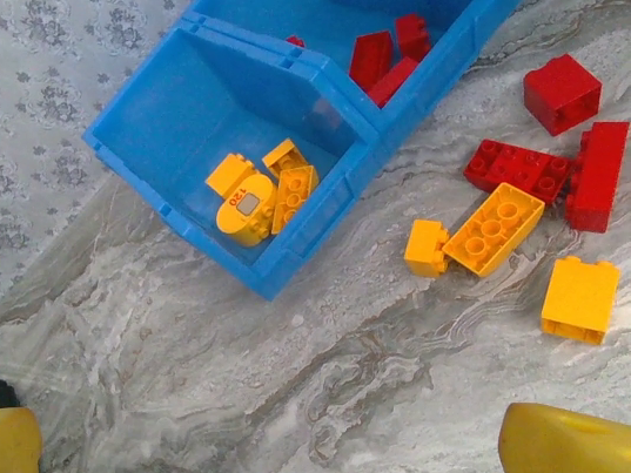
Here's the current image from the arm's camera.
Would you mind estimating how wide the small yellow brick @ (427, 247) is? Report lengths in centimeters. 2.4
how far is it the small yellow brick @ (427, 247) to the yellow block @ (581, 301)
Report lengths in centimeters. 9.5
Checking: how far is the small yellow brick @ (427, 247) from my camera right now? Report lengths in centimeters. 32.0
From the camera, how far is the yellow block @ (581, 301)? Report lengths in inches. 10.3
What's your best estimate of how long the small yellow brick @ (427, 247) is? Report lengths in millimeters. 40
